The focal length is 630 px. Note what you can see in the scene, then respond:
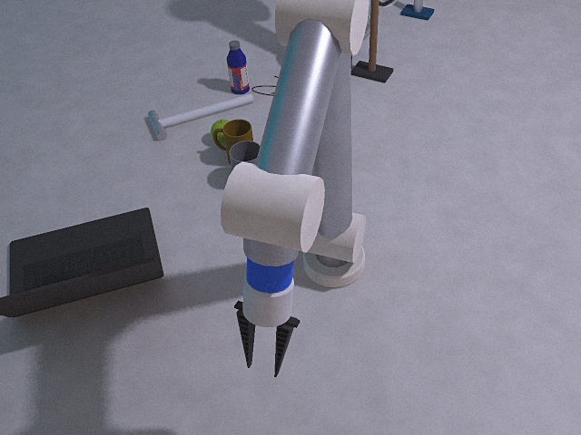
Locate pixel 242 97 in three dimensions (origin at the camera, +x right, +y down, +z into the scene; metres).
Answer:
(-0.134, -0.339, 1.775)

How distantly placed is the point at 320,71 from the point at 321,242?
0.480m

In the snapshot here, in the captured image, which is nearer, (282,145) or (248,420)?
(282,145)

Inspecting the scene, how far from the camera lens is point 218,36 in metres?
2.063

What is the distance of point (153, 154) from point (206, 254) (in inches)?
15.53

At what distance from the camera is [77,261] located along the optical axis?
4.586 ft

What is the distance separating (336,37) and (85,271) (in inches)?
31.93

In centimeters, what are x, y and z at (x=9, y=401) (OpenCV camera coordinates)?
(-52.7, 34.5, 118.2)

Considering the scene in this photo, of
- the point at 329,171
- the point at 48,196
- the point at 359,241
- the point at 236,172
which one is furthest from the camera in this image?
the point at 48,196

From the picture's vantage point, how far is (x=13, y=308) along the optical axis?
4.007 feet

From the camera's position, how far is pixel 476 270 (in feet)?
4.379

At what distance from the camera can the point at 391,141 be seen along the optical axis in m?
1.644

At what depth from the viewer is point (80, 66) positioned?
198.3 cm

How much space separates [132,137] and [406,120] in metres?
0.746

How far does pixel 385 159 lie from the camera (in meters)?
1.598

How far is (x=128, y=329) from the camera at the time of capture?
1.280 meters

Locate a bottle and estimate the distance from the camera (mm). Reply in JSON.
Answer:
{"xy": [237, 69], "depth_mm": 1767}

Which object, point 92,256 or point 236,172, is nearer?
point 236,172
